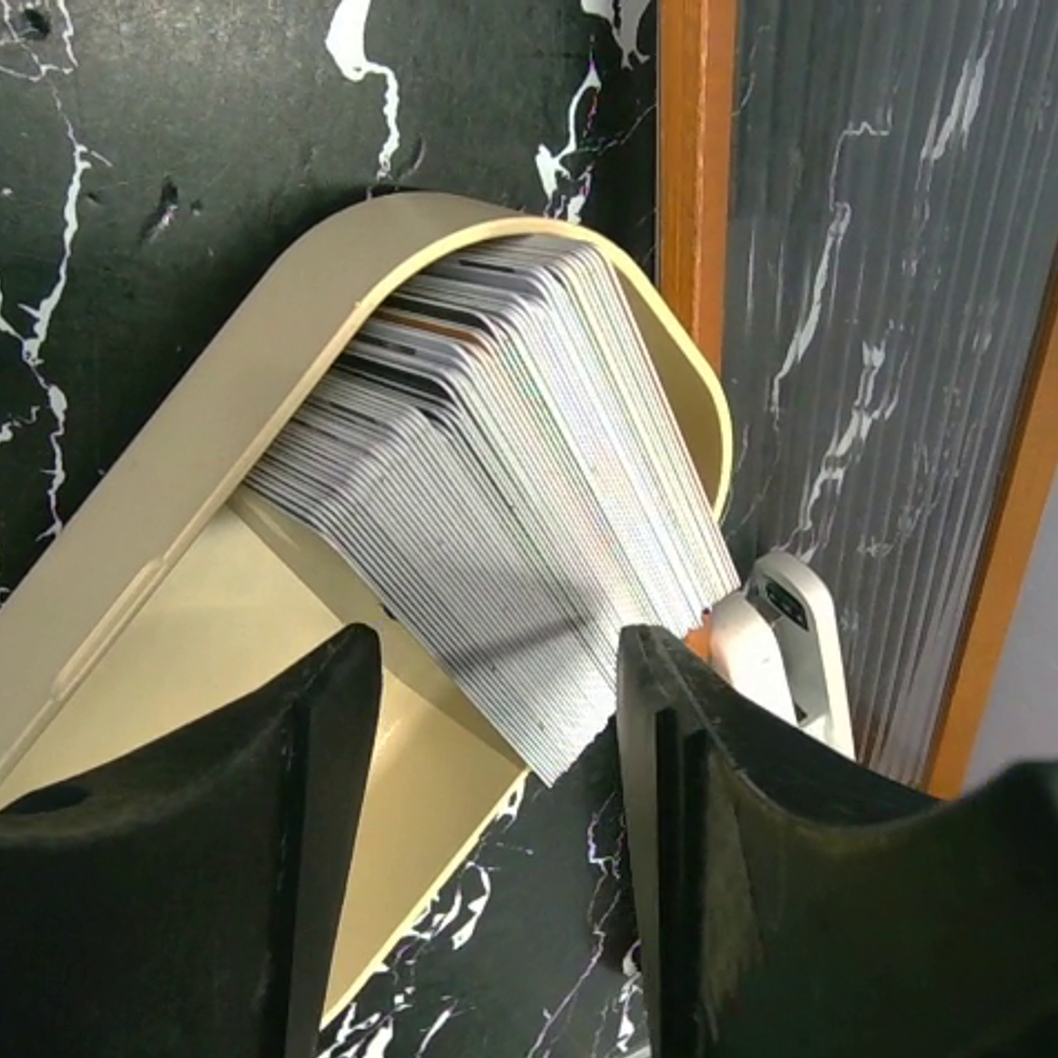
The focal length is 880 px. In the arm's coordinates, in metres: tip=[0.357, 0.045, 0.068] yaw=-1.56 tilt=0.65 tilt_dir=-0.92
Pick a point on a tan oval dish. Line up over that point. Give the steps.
Tan oval dish: at (167, 553)
Spot straight below the gripper: (497, 638)
Error right in the image ≈ -0.048 m
Error up in the image ≈ 0.027 m
Image right, in the arm's axes = (cos(yaw), sin(yaw)) = (cos(-1.56), sin(-1.56)) = (0.011, -1.000)
Image up, in the arm's axes = (-sin(yaw), cos(yaw)) = (1.000, 0.011)
Move = error right × image right + error up × image up = -0.048 × (0.011, -1.000) + 0.027 × (1.000, 0.011) = (0.026, 0.048) m
Goal = tip + move = (0.357, 0.045) + (0.026, 0.048) = (0.383, 0.093) m
Distance to move = √(0.026² + 0.048²) = 0.055 m
Lined up before moving (within 0.02 m)? 0.055 ≥ 0.02, so no
